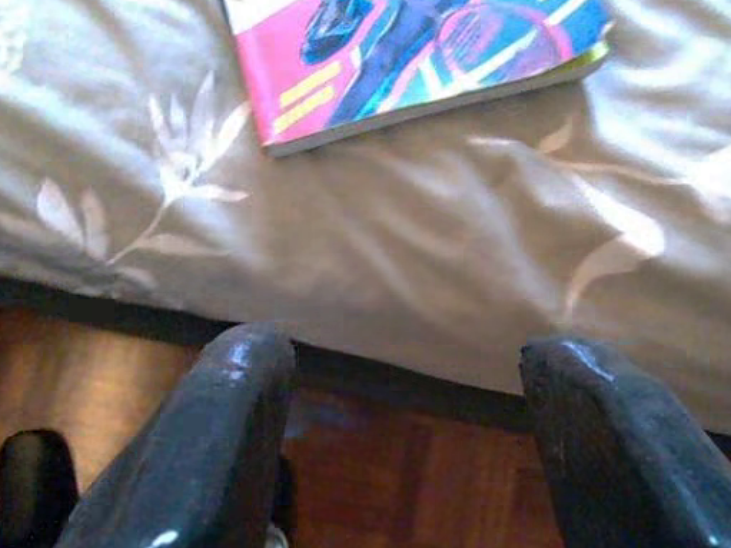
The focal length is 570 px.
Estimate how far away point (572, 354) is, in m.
0.085
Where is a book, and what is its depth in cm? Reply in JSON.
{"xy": [411, 49], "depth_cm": 23.3}
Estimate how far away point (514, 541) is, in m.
0.655
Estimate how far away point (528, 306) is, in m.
0.267
